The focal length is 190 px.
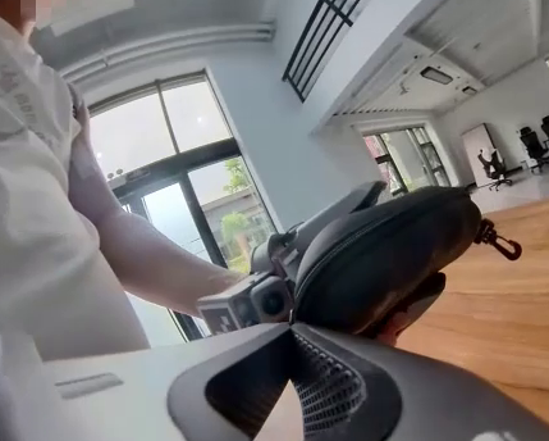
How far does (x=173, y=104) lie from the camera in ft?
9.34

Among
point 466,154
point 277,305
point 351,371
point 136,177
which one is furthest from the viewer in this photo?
point 466,154

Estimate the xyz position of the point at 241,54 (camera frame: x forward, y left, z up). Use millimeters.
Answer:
(3000, 674, 3073)

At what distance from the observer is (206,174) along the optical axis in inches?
112.37

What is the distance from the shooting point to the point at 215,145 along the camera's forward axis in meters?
2.86

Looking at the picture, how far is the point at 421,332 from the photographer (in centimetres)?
25.5

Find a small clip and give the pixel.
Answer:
[507, 246]

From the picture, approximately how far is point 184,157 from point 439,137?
5825 millimetres

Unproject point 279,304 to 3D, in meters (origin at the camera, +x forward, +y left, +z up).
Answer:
(0.139, -0.003, -0.063)

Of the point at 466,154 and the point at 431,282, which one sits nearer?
the point at 431,282

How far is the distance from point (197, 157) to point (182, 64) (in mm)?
1784

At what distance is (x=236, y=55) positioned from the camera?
2.98 metres

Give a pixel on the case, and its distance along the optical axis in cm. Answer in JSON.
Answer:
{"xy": [392, 257], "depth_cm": 7.6}

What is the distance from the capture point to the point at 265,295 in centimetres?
13.8

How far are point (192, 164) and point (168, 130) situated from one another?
747 millimetres

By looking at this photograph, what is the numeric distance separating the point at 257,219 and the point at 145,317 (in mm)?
2192

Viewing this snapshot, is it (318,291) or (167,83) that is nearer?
(318,291)

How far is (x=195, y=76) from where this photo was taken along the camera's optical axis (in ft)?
9.80

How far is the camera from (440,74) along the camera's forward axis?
1915mm
